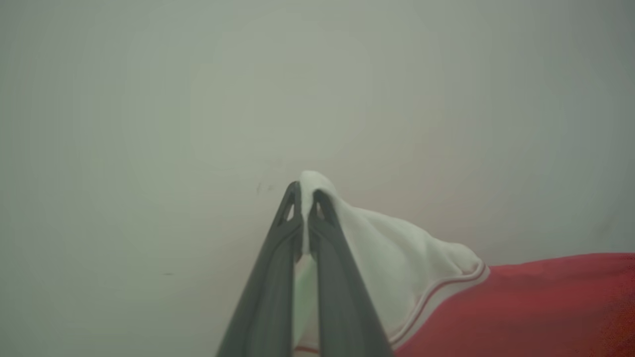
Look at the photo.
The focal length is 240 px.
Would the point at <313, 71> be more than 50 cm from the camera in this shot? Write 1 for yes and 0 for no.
0
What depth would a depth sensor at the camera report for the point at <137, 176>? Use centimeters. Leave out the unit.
25
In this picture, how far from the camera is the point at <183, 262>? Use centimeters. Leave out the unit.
28
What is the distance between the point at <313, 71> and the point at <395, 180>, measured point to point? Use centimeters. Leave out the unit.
17
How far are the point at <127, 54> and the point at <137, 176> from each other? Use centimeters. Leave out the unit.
12
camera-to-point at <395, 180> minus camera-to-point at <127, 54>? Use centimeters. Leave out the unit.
8
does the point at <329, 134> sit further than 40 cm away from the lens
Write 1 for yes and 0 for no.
0
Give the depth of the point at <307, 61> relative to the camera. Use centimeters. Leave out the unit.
26
